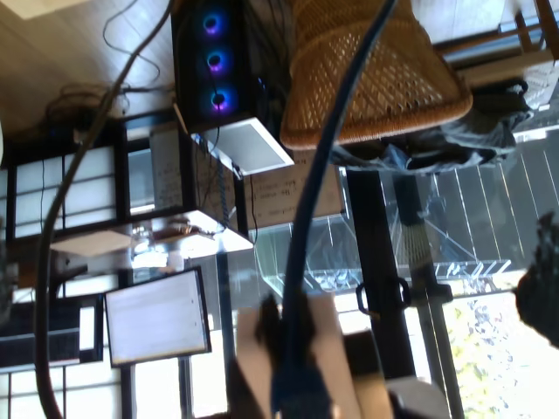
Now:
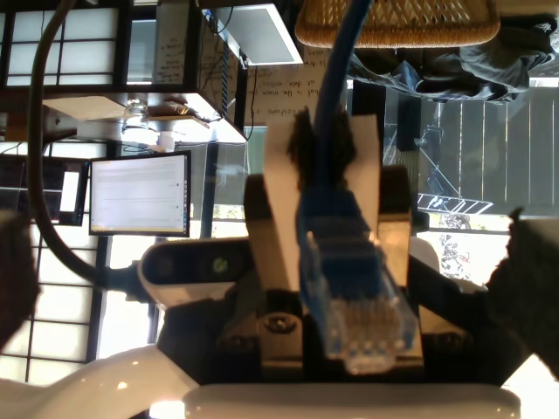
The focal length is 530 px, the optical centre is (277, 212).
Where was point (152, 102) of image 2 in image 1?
[156, 227]
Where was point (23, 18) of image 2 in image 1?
[24, 170]
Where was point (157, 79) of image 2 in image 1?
[159, 203]
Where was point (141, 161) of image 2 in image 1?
[154, 285]
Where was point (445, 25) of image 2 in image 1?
[419, 108]
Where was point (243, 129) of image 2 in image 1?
[248, 235]
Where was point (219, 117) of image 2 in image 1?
[223, 228]
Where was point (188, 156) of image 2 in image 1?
[198, 271]
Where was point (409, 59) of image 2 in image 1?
[393, 142]
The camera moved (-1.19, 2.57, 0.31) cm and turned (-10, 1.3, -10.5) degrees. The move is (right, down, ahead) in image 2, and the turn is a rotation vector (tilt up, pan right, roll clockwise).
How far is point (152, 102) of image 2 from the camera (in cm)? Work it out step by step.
Same point in image 1: (156, 227)
Lens distortion: small
Without the rotation = (156, 227) rotated by (10, -1.3, 10.5) degrees = (149, 110)
Shift in y = 110 - 102 = 8 px, too small to triangulate
Estimated depth ≈ 182.2 cm
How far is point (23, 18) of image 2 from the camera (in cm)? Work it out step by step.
Same point in image 1: (24, 170)
Lens distortion: small
Without the rotation = (24, 170) rotated by (10, -1.3, 10.5) degrees = (20, 25)
Shift in y = 25 - 18 = 7 px, too small to triangulate
Estimated depth ≈ 286.6 cm
